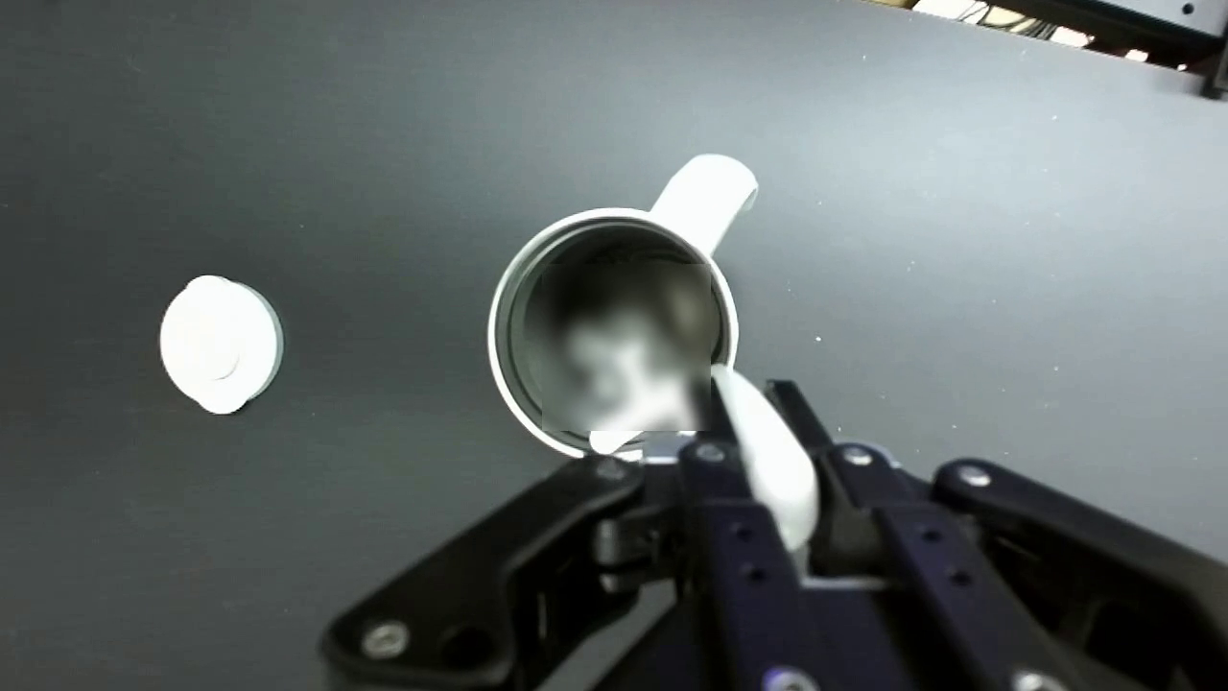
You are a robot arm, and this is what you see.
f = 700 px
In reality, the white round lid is 9 cm wide.
